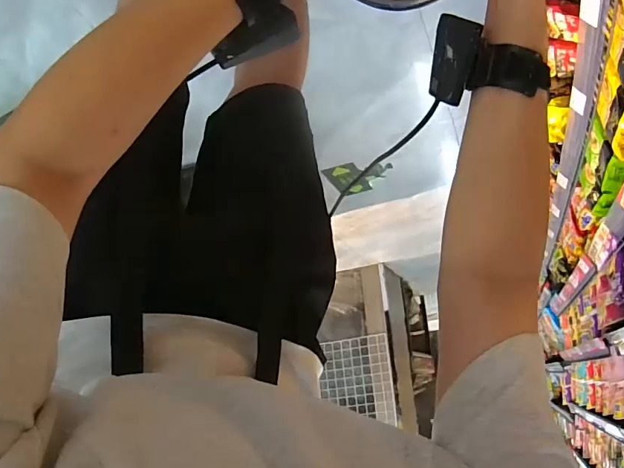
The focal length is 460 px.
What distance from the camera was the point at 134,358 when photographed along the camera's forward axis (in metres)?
0.391

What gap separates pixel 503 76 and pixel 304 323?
0.337 meters

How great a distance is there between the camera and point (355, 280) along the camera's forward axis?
3642 millimetres

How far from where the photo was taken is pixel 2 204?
0.609 ft

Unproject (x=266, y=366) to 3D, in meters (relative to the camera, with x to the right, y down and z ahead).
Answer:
(-0.046, 0.139, 0.460)

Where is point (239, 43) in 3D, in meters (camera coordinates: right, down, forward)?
(-0.054, -0.138, 0.311)

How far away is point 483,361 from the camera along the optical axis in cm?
28.7

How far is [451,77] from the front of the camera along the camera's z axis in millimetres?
326

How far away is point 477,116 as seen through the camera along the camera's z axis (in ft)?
1.123

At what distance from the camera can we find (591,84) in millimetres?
812

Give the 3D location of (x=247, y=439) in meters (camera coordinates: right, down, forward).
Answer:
(-0.036, 0.120, 0.243)

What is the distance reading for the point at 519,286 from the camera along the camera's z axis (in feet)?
1.003

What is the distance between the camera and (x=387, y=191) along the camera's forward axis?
2.262m
